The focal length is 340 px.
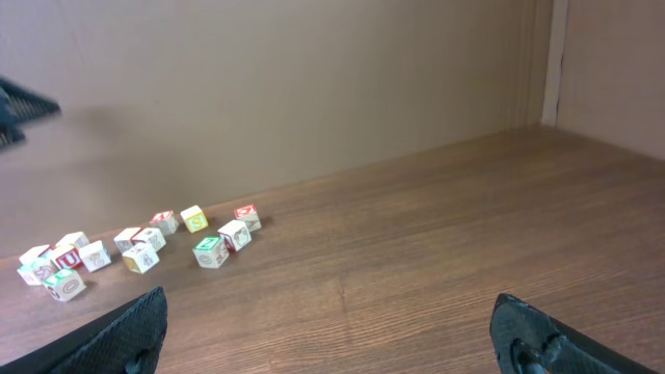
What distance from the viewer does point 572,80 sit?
0.579m

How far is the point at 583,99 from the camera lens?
56.8 centimetres

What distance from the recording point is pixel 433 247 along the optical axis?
1.282ft

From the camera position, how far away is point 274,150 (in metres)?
0.601

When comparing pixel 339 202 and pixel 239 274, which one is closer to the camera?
pixel 239 274

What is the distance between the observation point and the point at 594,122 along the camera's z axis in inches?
21.93

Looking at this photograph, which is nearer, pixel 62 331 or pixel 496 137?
pixel 62 331

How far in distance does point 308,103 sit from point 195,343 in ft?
1.300

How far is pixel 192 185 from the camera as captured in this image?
0.604m

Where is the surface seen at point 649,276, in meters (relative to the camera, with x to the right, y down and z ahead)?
(0.286, 0.081, 0.299)

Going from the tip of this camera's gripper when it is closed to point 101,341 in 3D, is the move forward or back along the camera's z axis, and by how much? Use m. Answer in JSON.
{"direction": "back", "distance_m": 0.026}

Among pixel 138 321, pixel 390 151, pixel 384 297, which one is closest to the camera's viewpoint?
pixel 138 321

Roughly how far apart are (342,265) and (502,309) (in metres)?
0.314

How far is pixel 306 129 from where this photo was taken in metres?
0.594

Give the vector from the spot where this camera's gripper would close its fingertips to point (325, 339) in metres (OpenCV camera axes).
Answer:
(-0.003, 0.105, 0.212)

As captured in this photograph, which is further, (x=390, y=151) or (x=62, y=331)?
(x=390, y=151)

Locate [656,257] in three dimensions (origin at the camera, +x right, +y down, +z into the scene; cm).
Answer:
(31.0, 6.8, 31.8)

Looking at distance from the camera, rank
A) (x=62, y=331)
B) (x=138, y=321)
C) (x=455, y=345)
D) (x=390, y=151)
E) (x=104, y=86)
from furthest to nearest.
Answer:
1. (x=390, y=151)
2. (x=104, y=86)
3. (x=62, y=331)
4. (x=455, y=345)
5. (x=138, y=321)

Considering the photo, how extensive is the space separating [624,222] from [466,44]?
364 millimetres

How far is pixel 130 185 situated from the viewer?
58.7cm

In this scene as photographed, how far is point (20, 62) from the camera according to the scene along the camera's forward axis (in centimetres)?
48.7

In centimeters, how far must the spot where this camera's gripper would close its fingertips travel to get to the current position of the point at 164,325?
4.7

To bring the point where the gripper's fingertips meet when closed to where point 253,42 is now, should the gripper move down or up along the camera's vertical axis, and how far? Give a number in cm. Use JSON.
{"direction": "up", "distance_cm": 25.9}

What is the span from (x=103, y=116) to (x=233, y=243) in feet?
1.010

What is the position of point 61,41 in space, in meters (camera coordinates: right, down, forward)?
(-0.387, -0.210, 0.483)

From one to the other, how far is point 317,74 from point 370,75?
0.091m

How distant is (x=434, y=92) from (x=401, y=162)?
0.137 m
